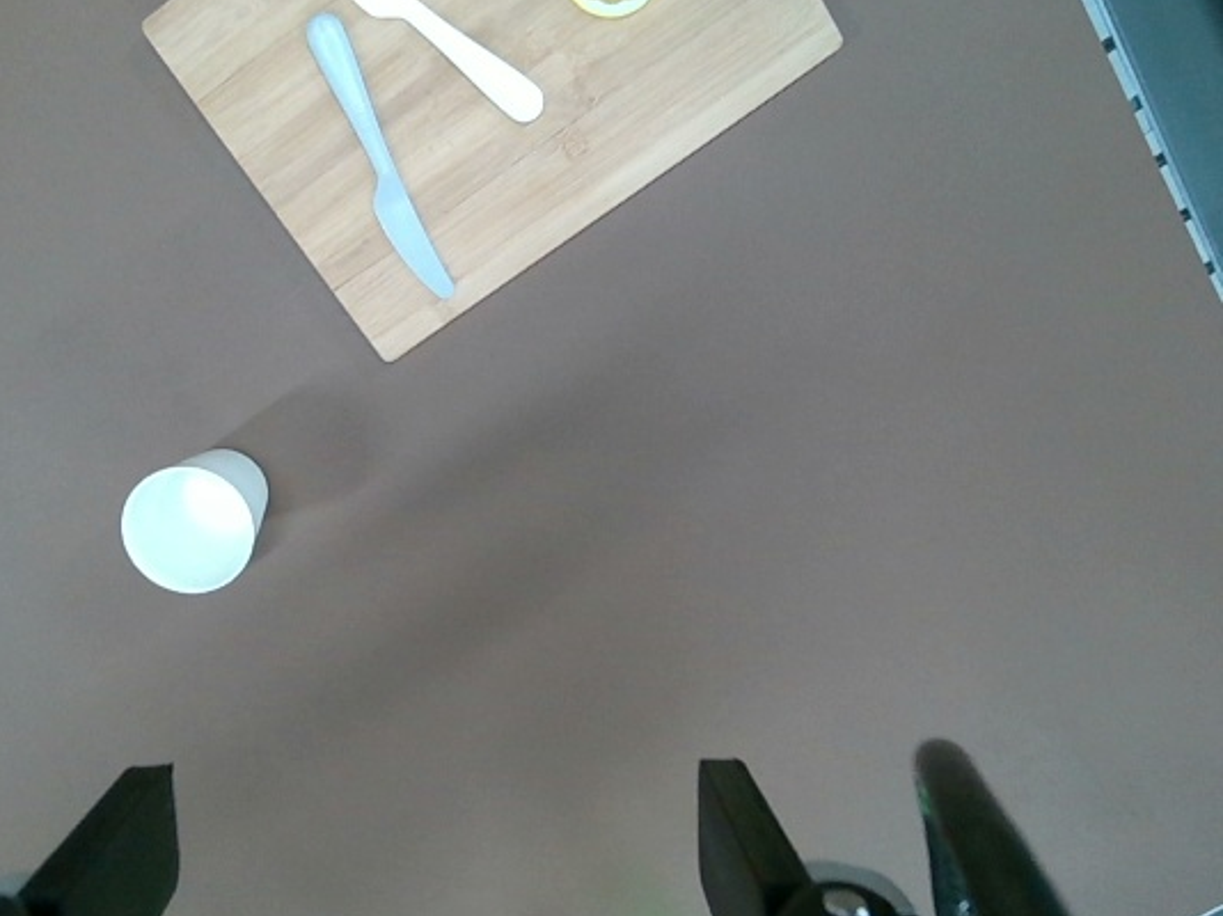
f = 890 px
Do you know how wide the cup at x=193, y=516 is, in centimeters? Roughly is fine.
about 8 cm
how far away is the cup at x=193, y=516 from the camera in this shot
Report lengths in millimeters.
about 512 mm
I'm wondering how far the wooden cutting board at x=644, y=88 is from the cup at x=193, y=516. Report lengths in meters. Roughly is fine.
about 0.36 m
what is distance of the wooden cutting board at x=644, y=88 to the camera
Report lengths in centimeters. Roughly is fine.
about 51 cm
